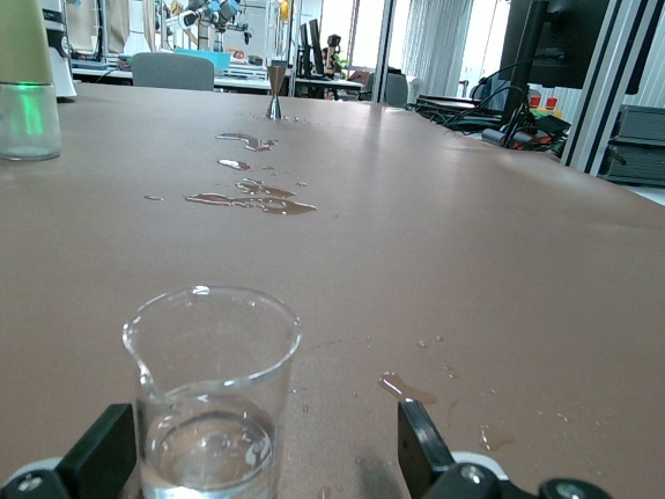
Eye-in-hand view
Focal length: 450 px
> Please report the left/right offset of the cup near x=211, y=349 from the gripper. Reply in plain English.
My estimate is 1.7 centimetres left.
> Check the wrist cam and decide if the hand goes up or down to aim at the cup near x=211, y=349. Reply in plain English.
It has to go up to point at the cup near x=211, y=349.
